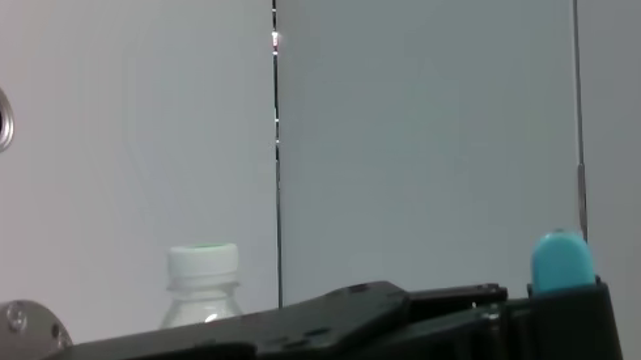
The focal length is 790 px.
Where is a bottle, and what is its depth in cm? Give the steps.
Position in the image: (202, 270)
Opposite edges: (169, 287), (237, 283)
Span in the image = √((237 - 169)² + (287 - 283)²) = 68 px
True span ≈ 3.0 cm
Depth = focal length · true span / span in the image = 790 · 3.0 / 68 = 34.9 cm
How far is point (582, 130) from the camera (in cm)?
57.4
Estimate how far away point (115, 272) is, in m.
0.75
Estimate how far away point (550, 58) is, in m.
0.60
